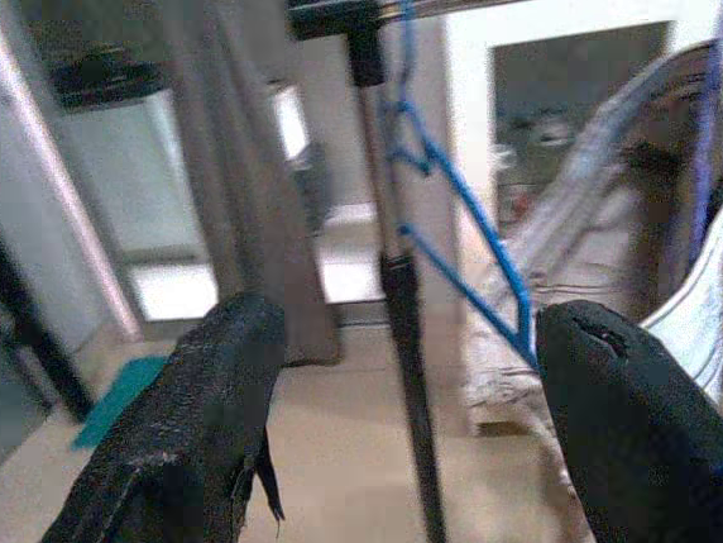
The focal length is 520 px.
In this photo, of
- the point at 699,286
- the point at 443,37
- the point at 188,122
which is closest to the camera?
the point at 699,286

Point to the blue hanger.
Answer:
(483, 224)

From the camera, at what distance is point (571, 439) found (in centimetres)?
8.5

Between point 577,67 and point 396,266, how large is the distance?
2.045ft

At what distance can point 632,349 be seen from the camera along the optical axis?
0.08m

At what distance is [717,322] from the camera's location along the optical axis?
24.3 centimetres

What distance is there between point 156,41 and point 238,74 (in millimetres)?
160

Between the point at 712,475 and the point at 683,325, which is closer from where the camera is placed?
the point at 712,475

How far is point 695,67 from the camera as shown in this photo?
30.5 centimetres

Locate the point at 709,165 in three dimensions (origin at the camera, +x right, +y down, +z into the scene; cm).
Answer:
(18.5, -5.6, 26.9)

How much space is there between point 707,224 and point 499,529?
0.88m

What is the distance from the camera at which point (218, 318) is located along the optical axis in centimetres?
8.7

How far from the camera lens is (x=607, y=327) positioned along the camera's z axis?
0.08m

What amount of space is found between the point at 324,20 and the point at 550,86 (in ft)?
2.17

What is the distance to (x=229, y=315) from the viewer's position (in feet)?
0.29

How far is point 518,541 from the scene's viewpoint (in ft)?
3.04

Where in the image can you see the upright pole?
(406, 347)

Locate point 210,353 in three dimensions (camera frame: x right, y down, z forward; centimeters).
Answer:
(-2.2, 1.2, 7.6)

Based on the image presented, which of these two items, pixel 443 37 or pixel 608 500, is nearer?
pixel 608 500
